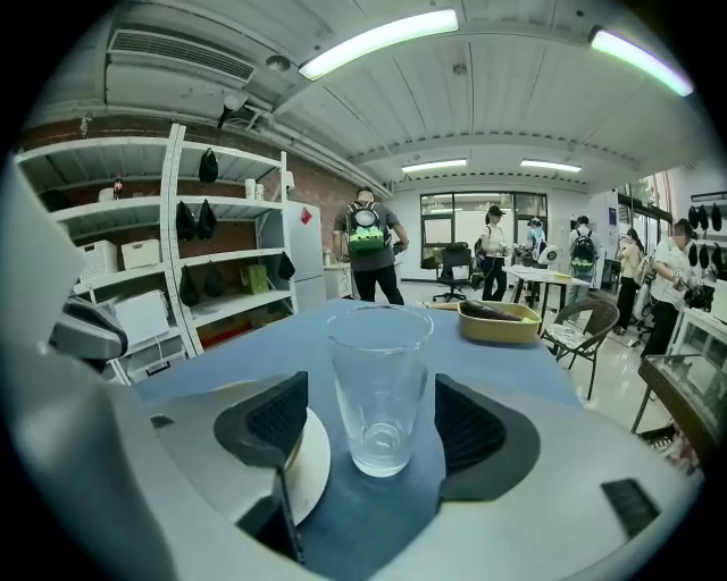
What's the distance to the spot at [226, 170] from the camera position? Answer in metres.
Answer: 1.16 metres
Depth estimate for the spot at [225, 221], please. Answer in metres.
Answer: 1.45 metres
ok so the spot at [517, 235] and the spot at [437, 319], which one is further away from the camera in this shot
Answer: the spot at [517, 235]
distance camera the spot at [429, 377]
Answer in metres.
Answer: 0.23 metres
